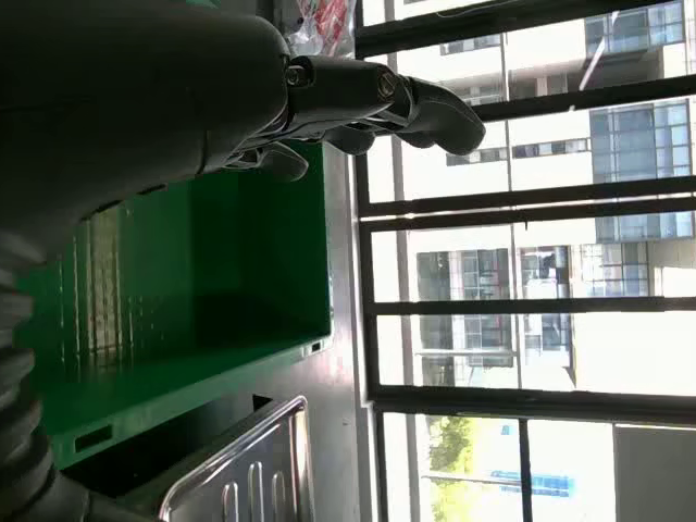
The distance between the camera and pixel (644, 124) comes out to 9.3 feet.
The Euclidean distance from pixel (246, 375) to pixel (683, 285) measures 10.3 feet.
Between pixel (246, 375) and pixel (683, 285), the one more in the foreground is pixel (246, 375).
The camera depth at pixel (563, 470) is 9.8 feet.
The vector from pixel (511, 331) to pixel (564, 471) has a length of 3.1 feet.
Seen from the camera, pixel (511, 331) lies at a depth of 10.3 feet.
Measured point to point, pixel (644, 124) and pixel (563, 470) are 7.3 feet apart.
